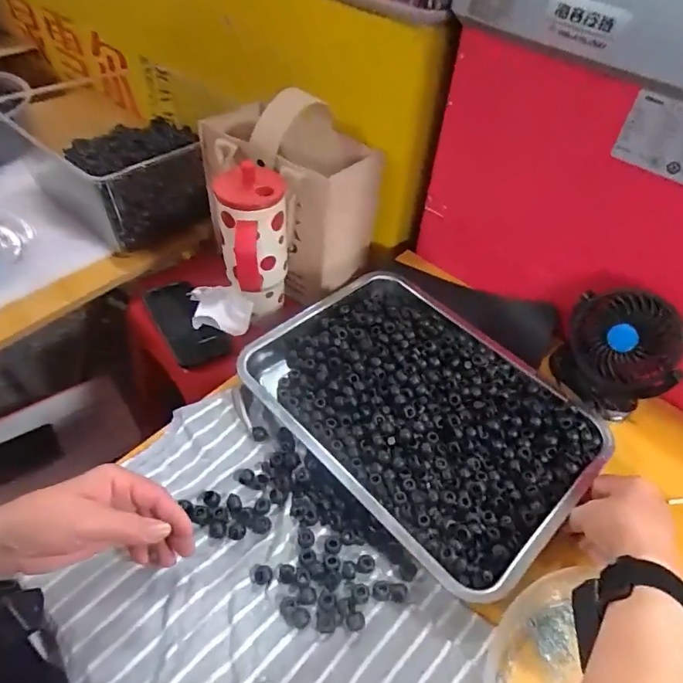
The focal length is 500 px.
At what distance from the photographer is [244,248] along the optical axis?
0.576m

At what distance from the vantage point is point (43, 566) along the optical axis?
0.367m

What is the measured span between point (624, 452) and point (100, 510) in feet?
1.681

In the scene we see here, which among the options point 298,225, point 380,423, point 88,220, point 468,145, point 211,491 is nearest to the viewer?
point 211,491

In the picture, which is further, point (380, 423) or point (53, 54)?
point (53, 54)

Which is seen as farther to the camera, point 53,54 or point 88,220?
point 53,54

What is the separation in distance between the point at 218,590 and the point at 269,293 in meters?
0.386

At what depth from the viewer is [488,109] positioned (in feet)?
1.813

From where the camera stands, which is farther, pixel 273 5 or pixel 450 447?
pixel 273 5

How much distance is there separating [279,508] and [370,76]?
0.630 m

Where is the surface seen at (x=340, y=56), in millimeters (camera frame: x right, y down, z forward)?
(-2, -418, 733)

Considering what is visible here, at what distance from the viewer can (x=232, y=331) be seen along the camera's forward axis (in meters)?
0.695

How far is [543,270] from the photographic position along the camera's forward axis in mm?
663

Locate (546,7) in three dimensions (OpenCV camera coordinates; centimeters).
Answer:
(18.8, -30.6, 45.7)

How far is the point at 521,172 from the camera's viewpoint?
23.70 inches

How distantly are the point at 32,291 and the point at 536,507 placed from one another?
68.5 centimetres

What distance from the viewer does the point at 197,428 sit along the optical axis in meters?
0.525

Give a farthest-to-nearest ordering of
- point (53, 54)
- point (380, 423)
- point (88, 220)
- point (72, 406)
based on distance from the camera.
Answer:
point (53, 54), point (72, 406), point (88, 220), point (380, 423)

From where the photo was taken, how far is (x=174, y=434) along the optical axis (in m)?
0.516

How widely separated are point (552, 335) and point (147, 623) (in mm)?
535

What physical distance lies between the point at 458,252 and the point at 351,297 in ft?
0.638

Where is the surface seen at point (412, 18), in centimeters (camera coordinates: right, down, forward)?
(8.1, -37.0, 57.1)

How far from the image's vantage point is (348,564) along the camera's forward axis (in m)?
0.442
